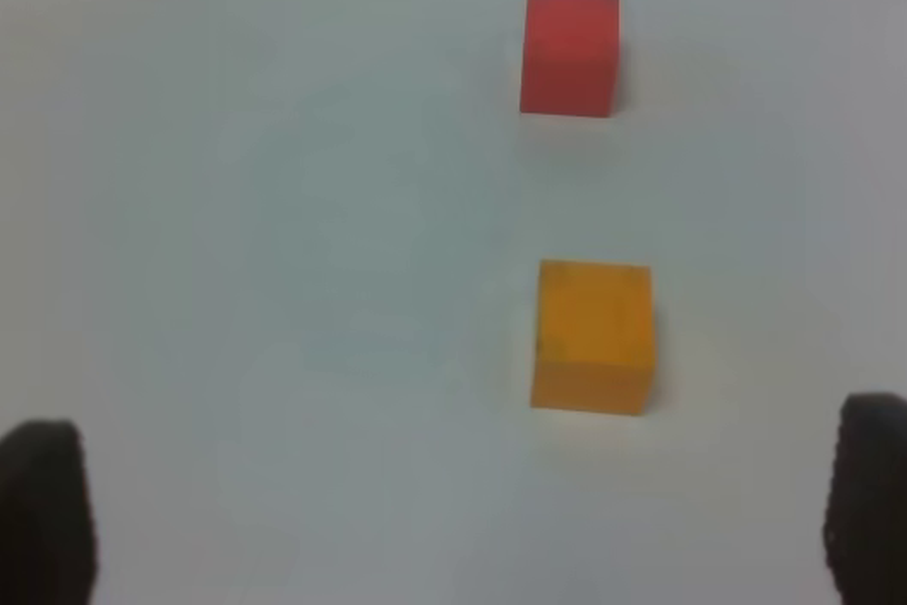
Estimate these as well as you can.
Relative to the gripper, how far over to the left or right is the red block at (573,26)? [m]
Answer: I'd say 0.075 m right.
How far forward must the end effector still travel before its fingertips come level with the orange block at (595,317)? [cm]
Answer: Around 21.6 cm forward.
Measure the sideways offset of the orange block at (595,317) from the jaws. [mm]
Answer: About 67 mm right.
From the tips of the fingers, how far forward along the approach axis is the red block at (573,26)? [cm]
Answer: Roughly 33.8 cm.
